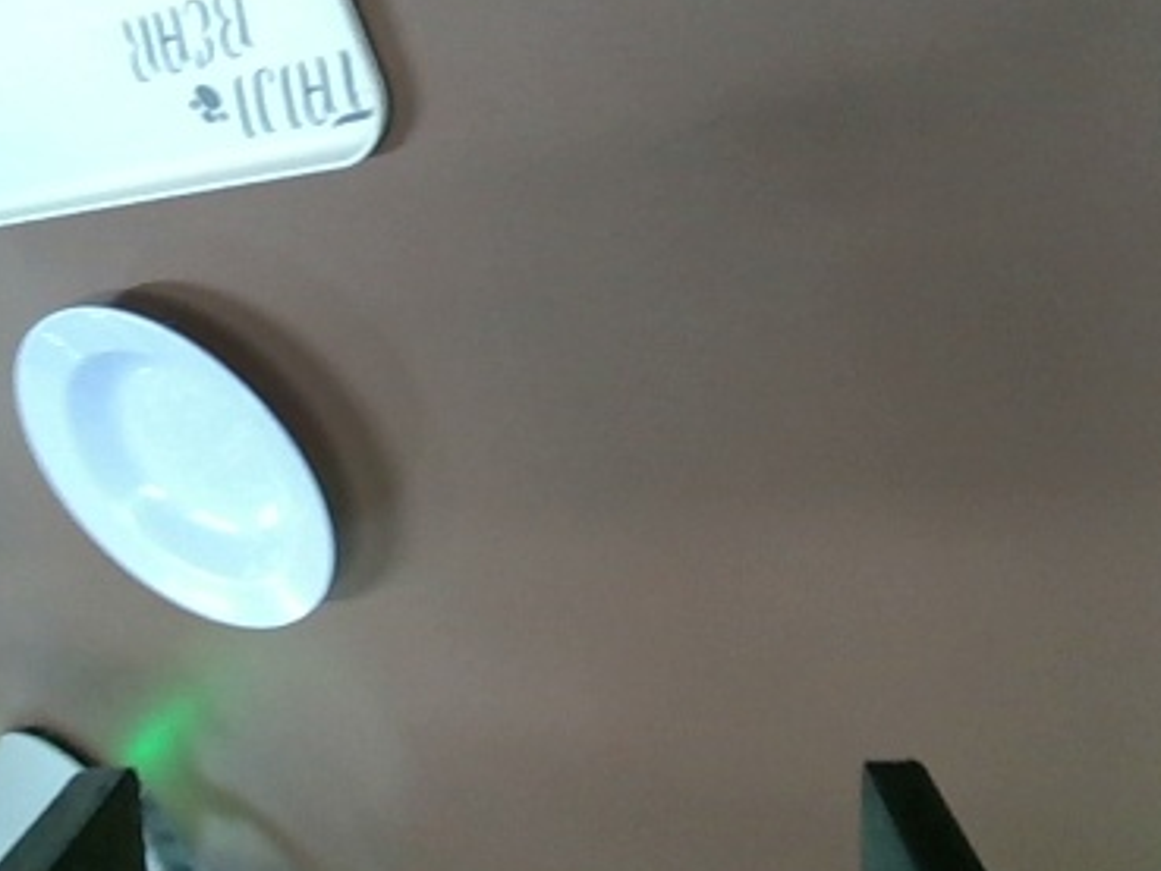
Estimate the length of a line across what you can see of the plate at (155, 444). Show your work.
Physical size ~ 22.0 cm
Edges: (34, 327), (312, 604)
Apparent size = sqrt((312 - 34)**2 + (604 - 327)**2) = 392 px
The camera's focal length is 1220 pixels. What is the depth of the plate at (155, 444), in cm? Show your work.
Depth = focal length * physical size / apparent size = 1220 * 22.0 / 392 = 68.5 cm
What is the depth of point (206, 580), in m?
0.743
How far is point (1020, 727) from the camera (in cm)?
54.3
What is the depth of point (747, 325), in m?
0.498
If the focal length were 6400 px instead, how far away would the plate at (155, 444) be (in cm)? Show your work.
Depth = focal length * physical size / apparent size = 6400 * 22.0 / 392 = 359.2 cm
